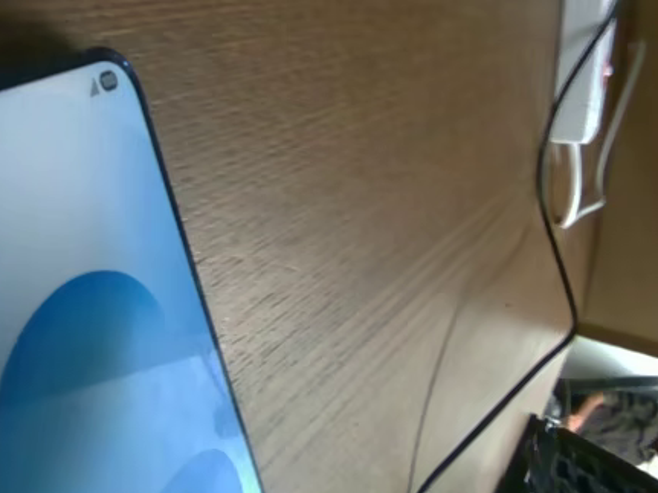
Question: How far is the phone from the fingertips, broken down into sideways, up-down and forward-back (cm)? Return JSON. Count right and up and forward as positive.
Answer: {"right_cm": -4.5, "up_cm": 1.7, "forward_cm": -0.9}

